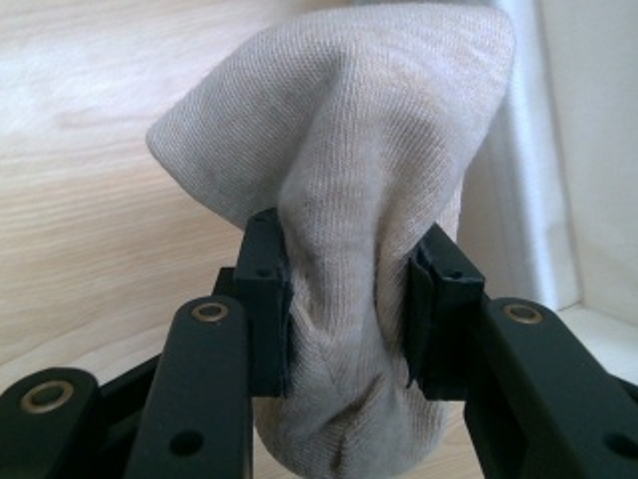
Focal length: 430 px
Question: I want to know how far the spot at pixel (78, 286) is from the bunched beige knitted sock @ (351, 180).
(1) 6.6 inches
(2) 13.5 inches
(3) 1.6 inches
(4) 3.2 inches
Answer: (1)

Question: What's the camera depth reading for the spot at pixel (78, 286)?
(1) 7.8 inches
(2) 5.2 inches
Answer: (1)

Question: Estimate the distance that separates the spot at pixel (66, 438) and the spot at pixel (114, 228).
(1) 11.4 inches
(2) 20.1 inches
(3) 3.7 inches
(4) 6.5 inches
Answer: (4)

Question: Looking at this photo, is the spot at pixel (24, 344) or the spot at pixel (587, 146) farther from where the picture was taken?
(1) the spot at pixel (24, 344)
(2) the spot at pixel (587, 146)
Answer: (2)

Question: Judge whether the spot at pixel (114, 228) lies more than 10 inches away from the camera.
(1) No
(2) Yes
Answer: (1)

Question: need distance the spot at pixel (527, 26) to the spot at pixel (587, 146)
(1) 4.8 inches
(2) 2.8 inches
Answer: (2)

